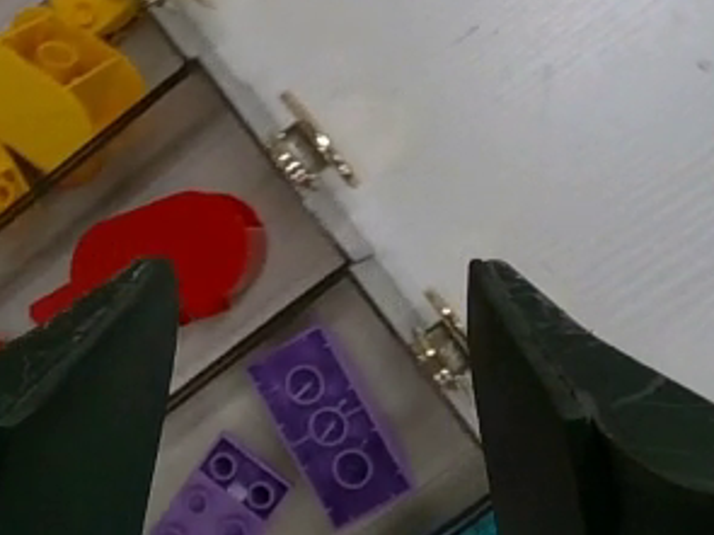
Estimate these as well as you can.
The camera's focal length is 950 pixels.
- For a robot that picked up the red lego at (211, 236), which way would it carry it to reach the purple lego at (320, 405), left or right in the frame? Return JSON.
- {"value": "right"}
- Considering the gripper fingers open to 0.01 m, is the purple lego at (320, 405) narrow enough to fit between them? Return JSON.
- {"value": false}
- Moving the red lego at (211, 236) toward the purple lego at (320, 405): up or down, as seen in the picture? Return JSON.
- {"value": "down"}
